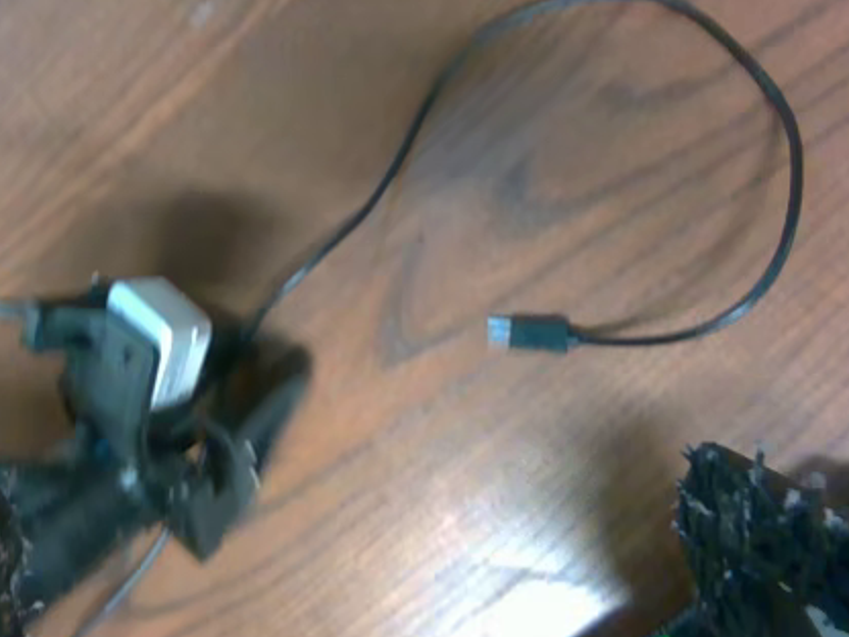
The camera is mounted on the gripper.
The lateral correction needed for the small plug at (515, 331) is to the right.
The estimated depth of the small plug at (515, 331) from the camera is 33.6 cm.
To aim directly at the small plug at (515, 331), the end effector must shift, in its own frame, down.
